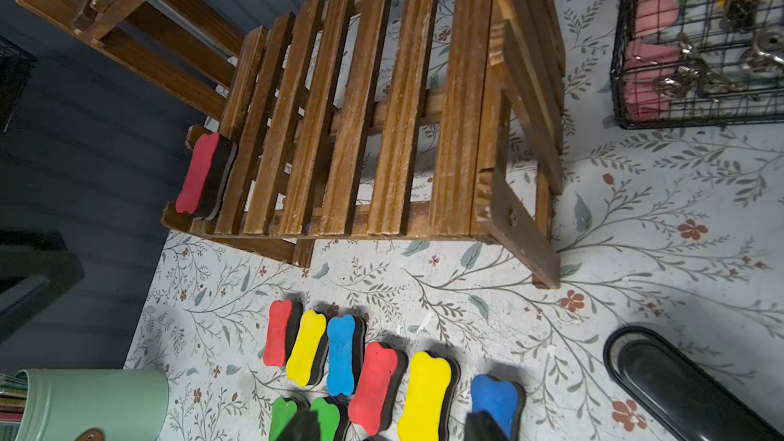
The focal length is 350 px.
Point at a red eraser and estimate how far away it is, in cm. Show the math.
Location: (370, 411)
Edges: (358, 384), (394, 395)
Span in pixels = √((394 − 358)² + (395 − 384)²) = 38 px
Real span ≈ 3.6 cm
Distance = focal length × real span / span in pixels = 350 × 3.6 / 38 = 33.2 cm
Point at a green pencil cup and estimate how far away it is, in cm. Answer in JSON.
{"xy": [92, 411], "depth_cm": 44.4}
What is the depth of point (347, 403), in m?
0.350
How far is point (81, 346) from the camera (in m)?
0.611
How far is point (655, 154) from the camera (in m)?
0.271
